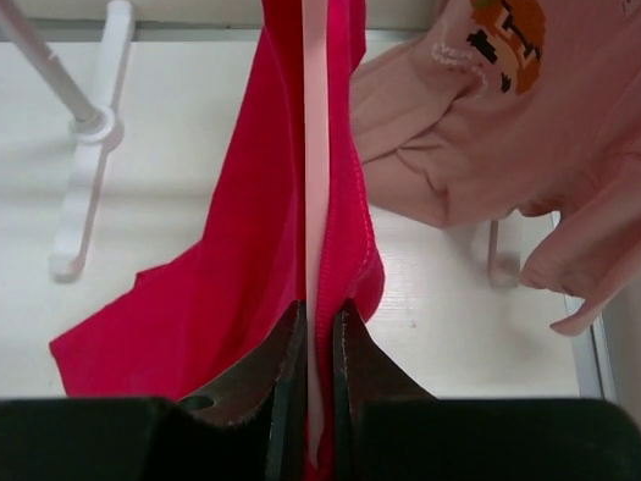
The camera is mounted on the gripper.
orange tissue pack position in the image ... not in frame
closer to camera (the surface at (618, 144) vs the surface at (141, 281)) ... the surface at (618, 144)
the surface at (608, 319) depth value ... 55 cm
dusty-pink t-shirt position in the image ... (559, 106)
